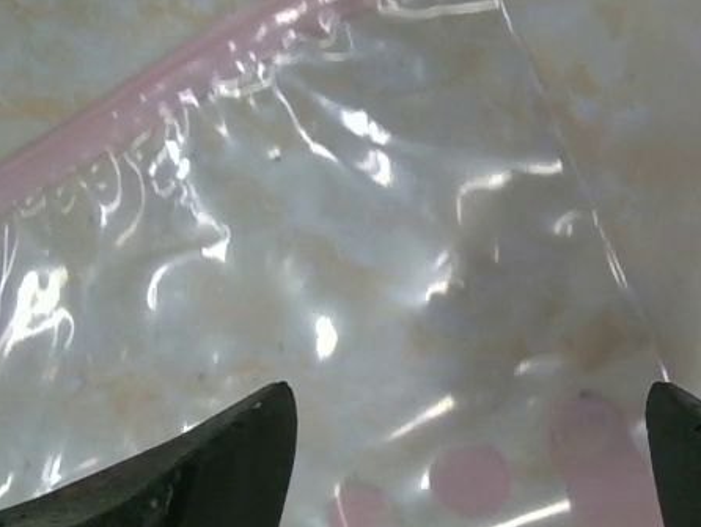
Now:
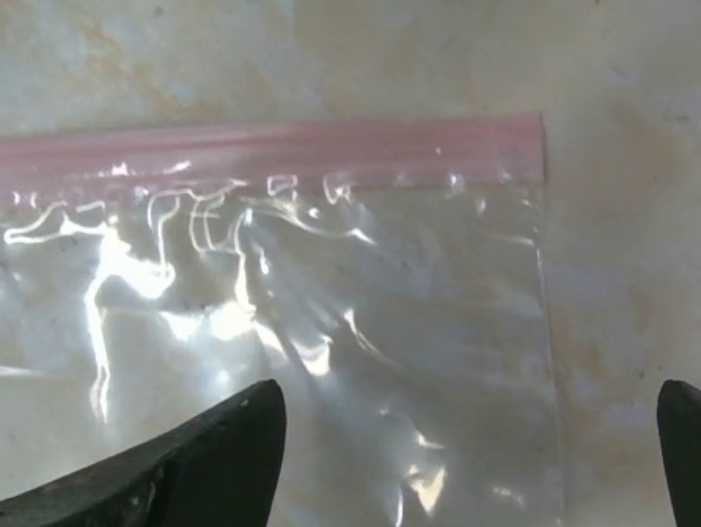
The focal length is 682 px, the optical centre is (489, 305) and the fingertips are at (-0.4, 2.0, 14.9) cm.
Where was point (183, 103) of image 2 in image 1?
[207, 12]
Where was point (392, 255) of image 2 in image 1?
[388, 58]
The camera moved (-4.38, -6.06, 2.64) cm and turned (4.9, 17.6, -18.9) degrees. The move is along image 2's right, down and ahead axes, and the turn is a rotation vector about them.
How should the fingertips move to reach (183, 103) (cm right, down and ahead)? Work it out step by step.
Same point in image 1: (207, 12)
Lens distortion: small
Corrected for the turn = (207, 12) rotated by (-4.9, -17.6, 18.9) degrees = (67, -85)
Disparity in y = -85 - 103 = -188 px
Pixels from centre = -85 - 305 = -390 px
Depth = (focal length × move down - pixels from centre × move ahead) / disparity = (682 × (-6.06) - (-390) × 2.64) / (-188) = (-4132.92 - (-1029.6)) / (-188) = -3103.32 / (-188) = 16.5 cm
Right of the camera = (x - centre x) × depth / focal length = (183 - 489) × 16.5 / 682 = -7.4 cm
Down from the camera = (y - centre y) × depth / focal length = (103 - 305) × 16.5 / 682 = -4.9 cm
From the fingertips = (right, down, depth) - fingertips = (-7.4, -4.9, 16.5) - (-0.4, 2.0, 14.9) = (-7.0, -6.9, 1.6) cm
Is that point where the fingertips would close? no
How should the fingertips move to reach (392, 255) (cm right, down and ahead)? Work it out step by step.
Same point in image 1: (388, 58)
Lens distortion: small
Corrected for the turn = (388, 58) rotated by (-4.9, -17.6, 18.9) degrees = (251, 50)
Disparity in y = 50 - 255 = -205 px
Pixels from centre = 50 - 305 = -255 px
Depth = (focal length × move down - pixels from centre × move ahead) / disparity = (682 × (-6.06) - (-255) × 2.64) / (-205) = (-4132.92 - (-673.2)) / (-205) = -3459.72 / (-205) = 16.9 cm
Right of the camera = (x - centre x) × depth / focal length = (392 - 489) × 16.9 / 682 = -2.4 cm
Down from the camera = (y - centre y) × depth / focal length = (255 - 305) × 16.9 / 682 = -1.2 cm
From the fingertips = (right, down, depth) - fingertips = (-2.4, -1.2, 16.9) - (-0.4, 2.0, 14.9) = (-2.0, -3.2, 2.0) cm
Is that point where the fingertips would close? no
